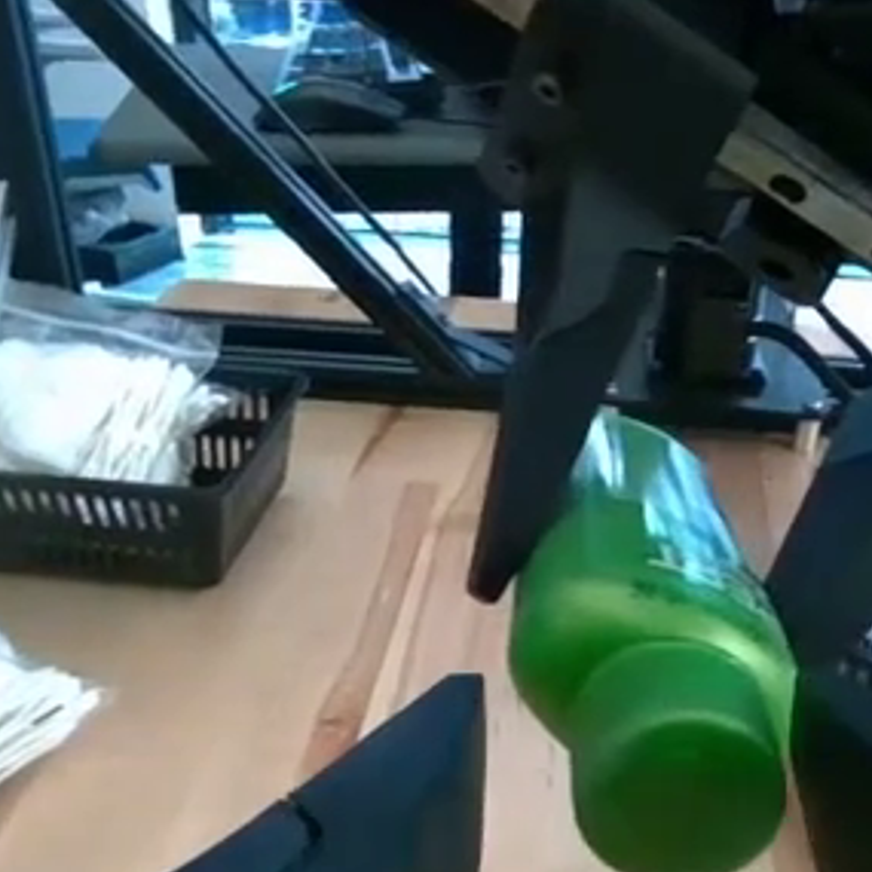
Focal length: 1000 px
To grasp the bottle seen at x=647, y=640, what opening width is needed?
0.03 m

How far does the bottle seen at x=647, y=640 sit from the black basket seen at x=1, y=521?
0.34 m

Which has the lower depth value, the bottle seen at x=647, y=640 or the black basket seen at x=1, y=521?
The bottle

